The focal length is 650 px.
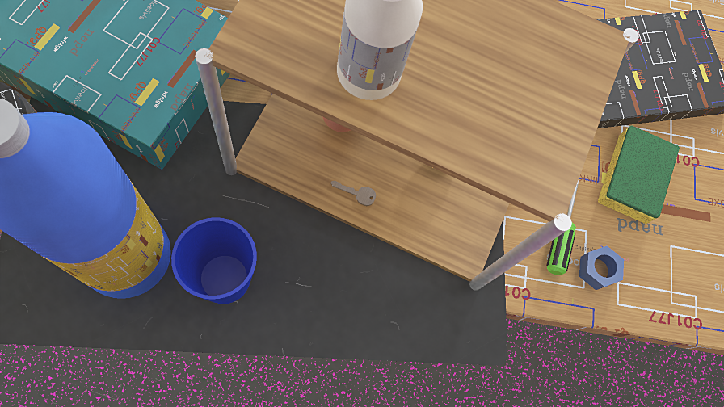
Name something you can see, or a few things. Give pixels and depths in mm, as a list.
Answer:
- cup (214,260): 655 mm
- book (665,71): 759 mm
- sponge (639,174): 708 mm
- nut (611,263): 691 mm

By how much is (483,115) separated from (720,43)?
49.9cm

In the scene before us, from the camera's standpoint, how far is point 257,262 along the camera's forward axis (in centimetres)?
66.3

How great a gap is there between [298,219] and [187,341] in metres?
0.163

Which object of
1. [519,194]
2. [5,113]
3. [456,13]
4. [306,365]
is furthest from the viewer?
[306,365]

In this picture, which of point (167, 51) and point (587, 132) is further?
point (167, 51)

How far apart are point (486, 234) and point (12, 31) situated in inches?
20.46

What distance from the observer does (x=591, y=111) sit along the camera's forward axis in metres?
0.491

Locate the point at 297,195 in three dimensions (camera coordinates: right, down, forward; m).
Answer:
(-0.067, -0.008, 0.680)

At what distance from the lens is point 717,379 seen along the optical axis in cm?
136.7

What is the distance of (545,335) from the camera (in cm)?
135.8

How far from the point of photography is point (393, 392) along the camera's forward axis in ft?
4.235

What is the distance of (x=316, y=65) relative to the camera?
0.479 m

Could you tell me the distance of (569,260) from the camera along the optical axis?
0.684m

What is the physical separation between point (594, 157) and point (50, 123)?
566mm

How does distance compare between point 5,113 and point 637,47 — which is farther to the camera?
point 637,47

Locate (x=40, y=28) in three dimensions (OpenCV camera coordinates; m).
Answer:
(-0.320, -0.174, 0.651)

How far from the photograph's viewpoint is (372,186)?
0.691 m
